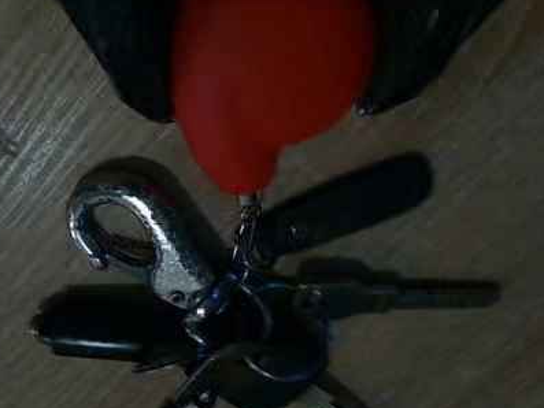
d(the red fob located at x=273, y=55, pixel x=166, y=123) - 3.2 centimeters
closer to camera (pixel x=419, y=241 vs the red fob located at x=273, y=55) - The red fob located at x=273, y=55
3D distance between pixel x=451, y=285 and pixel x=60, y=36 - 11.3 centimeters
